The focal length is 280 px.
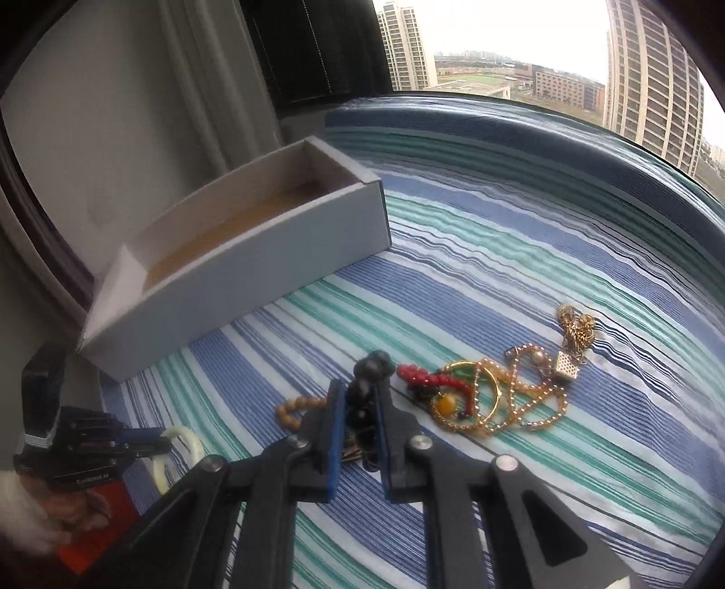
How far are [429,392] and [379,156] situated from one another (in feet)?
1.51

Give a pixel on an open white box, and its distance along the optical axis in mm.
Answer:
[254,267], 245 mm

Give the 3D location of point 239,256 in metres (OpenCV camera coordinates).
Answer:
(-0.108, -0.050, 0.229)

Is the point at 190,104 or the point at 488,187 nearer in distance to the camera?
the point at 488,187

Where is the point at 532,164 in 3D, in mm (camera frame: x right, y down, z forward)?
(293, -251, 357)

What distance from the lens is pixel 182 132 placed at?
68.0 cm

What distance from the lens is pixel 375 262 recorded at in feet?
0.98

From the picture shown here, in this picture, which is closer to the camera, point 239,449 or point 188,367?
point 239,449

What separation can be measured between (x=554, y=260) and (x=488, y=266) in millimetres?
87

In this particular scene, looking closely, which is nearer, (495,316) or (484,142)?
(495,316)

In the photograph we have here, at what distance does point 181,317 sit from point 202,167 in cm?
89.3

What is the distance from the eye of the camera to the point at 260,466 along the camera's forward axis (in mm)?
66

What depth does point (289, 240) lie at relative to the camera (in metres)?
0.24

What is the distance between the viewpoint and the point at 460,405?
19.1cm

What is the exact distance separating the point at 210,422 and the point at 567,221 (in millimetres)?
489

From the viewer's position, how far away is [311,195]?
0.42 m

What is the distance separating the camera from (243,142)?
659mm

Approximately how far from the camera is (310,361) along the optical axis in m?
0.24
